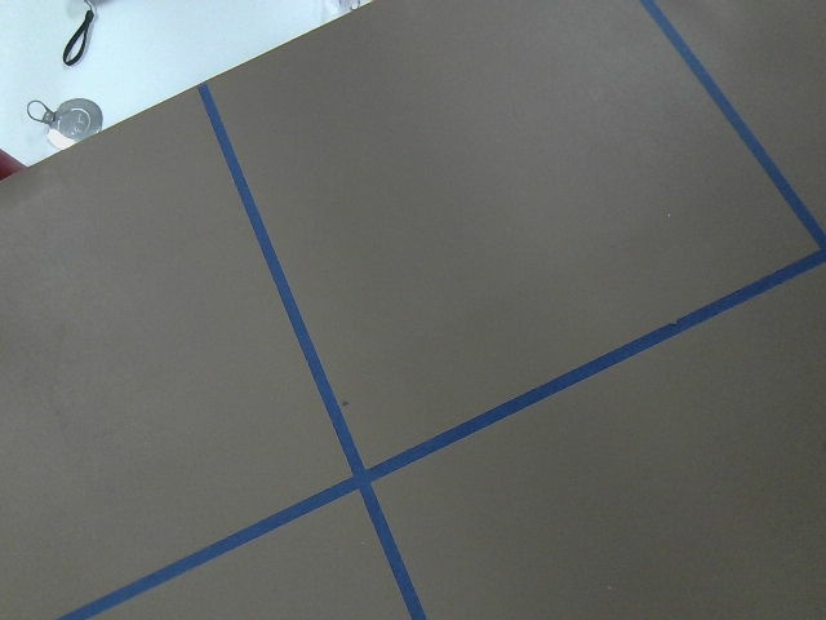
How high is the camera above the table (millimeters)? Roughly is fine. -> The camera is at 473 millimeters.
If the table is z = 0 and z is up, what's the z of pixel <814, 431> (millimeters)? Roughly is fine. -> It's 0 millimeters up.
